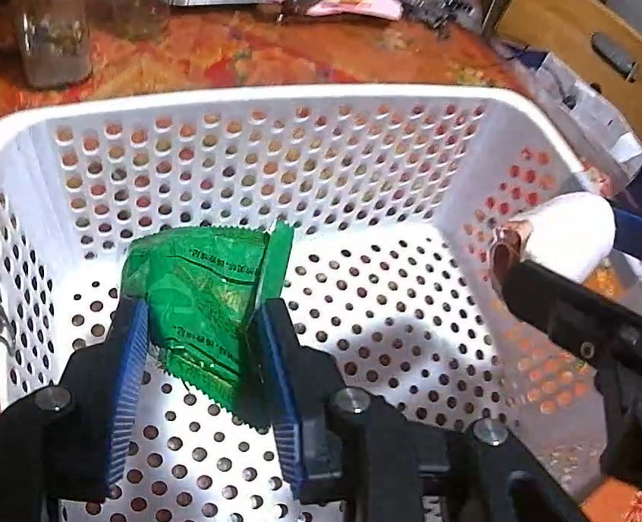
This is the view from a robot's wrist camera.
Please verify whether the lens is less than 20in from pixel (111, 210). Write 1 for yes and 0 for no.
1
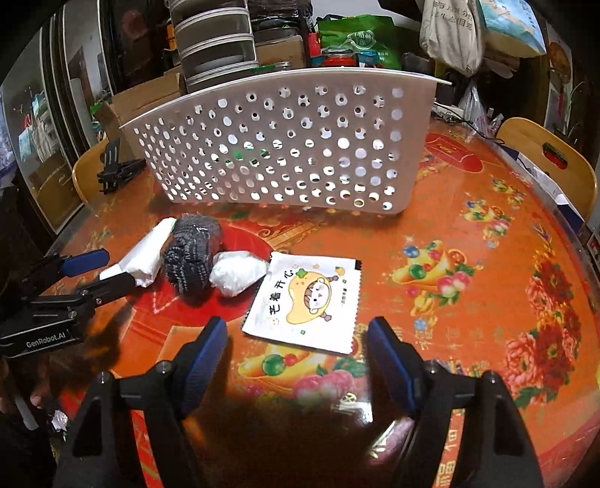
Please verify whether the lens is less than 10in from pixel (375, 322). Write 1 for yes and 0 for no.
1
